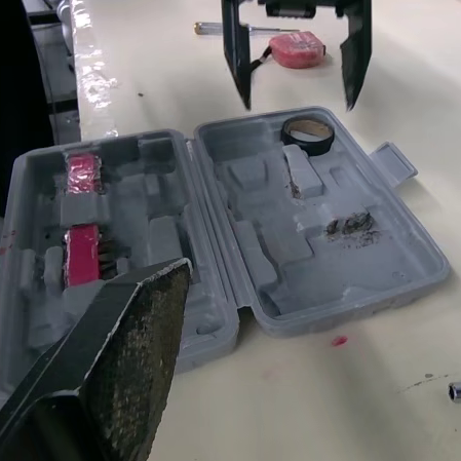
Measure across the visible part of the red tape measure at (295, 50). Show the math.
True size ≈ 7.4 cm
Edges: (264, 52), (325, 49)
Apparent size = √((325 - 264)² + (52 - 49)²) = 61 px
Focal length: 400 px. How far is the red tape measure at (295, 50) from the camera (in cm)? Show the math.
Depth = focal length · true size / apparent size = 400 · 7.4 / 61 = 48.5 cm
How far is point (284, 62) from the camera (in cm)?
45.0
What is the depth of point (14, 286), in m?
0.212
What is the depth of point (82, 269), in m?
0.222
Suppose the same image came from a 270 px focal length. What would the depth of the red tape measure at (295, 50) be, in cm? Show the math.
Depth = focal length · true size / apparent size = 270 · 7.4 / 61 = 32.8 cm
